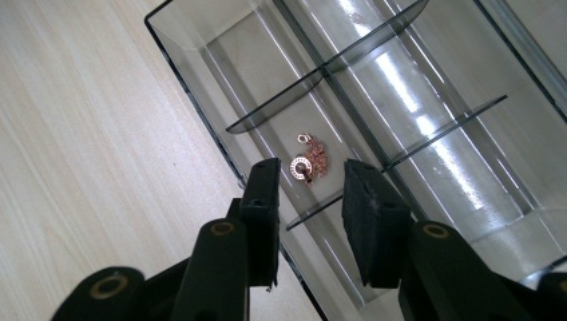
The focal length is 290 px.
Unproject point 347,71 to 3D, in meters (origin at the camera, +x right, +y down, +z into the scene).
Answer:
(0.036, -0.050, 0.165)

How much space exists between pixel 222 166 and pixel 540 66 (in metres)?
0.157

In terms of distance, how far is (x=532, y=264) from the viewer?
0.482ft

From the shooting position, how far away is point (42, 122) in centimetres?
19.8

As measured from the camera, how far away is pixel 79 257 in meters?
0.190

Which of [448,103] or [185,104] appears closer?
[448,103]

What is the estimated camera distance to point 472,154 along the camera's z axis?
0.152 m

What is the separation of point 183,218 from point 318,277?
8.9cm

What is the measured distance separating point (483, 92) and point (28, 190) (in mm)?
289

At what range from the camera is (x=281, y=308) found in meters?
0.168

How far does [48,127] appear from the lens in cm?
19.7

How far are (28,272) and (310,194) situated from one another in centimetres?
19.9

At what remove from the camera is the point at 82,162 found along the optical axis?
192 millimetres

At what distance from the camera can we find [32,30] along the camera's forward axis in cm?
20.3

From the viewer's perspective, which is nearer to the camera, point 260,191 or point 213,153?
point 260,191

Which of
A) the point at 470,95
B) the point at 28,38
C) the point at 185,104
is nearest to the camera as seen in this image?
the point at 470,95

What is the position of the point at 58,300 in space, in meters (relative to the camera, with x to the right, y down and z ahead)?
(-0.150, 0.093, 0.192)
